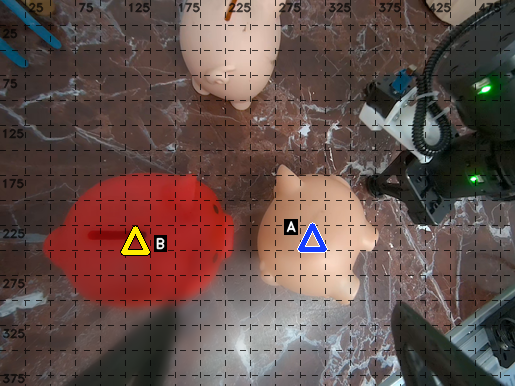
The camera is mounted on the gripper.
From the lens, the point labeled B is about 138 mm away.
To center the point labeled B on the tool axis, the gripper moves 94 mm left and 0 mm up.
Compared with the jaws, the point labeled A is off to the right.
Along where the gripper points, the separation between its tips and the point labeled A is 83 mm.
